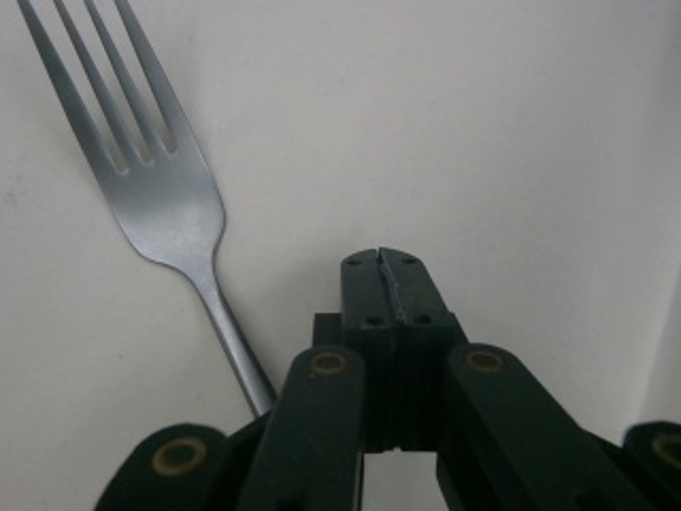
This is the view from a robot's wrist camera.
**Question:** The fork at column 160, row 201 is how far from the camera, in mm? A rough figure will do. Leave out the unit.
**Answer:** 108

**Question:** Which is farther out, the spot at column 167, row 228 or the spot at column 524, row 224?
**Answer:** spot at column 524, row 224

**Question:** From the camera, how far is the spot at column 667, row 135, in mm? A rough figure will do. Leave out the unit.
**Answer:** 149

